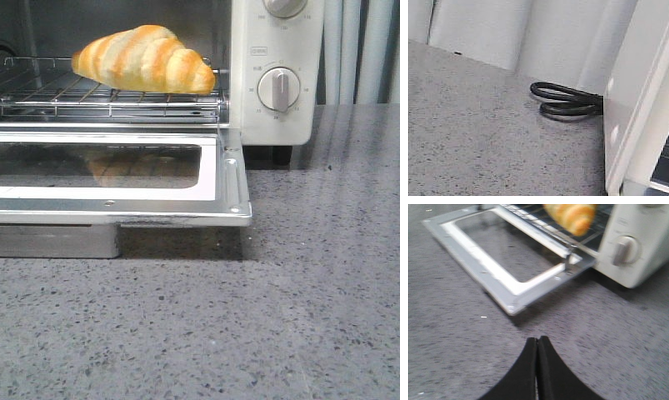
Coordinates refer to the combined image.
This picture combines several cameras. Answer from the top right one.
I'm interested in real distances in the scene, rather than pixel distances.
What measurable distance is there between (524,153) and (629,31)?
0.540ft

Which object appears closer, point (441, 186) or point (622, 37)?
point (441, 186)

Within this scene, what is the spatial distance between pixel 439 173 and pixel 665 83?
179 mm

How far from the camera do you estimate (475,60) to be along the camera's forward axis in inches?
25.17

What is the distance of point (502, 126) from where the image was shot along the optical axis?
485mm

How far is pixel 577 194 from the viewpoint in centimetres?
40.3

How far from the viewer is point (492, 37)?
0.622m

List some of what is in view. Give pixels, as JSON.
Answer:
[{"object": "black cord", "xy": [569, 100]}]

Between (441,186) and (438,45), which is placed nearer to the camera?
(441,186)

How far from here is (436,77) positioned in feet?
1.821

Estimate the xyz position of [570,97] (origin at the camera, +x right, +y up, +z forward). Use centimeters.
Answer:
(3.7, 0.1, 58.0)

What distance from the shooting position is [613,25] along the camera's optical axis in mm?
579

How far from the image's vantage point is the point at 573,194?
1.317 ft

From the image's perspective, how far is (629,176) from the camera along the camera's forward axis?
1.155 ft

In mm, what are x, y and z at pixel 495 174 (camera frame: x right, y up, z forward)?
(-33, -60, 400)

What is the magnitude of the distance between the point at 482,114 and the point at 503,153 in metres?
0.074

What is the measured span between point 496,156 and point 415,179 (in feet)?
0.259
